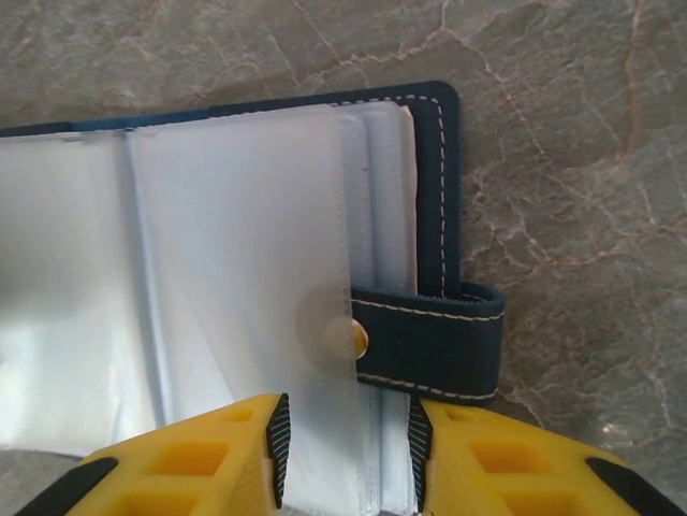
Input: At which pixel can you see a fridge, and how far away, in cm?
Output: I'd need a view that shows the fridge, and this one doesn't.
Input: Say the depth of the metal snap. No need to be exact.
Output: 9 cm from the camera.
Input: Does the photo show a sleeve?
Output: yes
Input: Find the distance between the point at (407, 96) and the point at (457, 168). No need to be exact.
Output: About 2 cm apart.
Input: What's the depth to the point at (409, 230)? No need to be exact.
Output: The camera is 9 cm from the point at (409, 230).
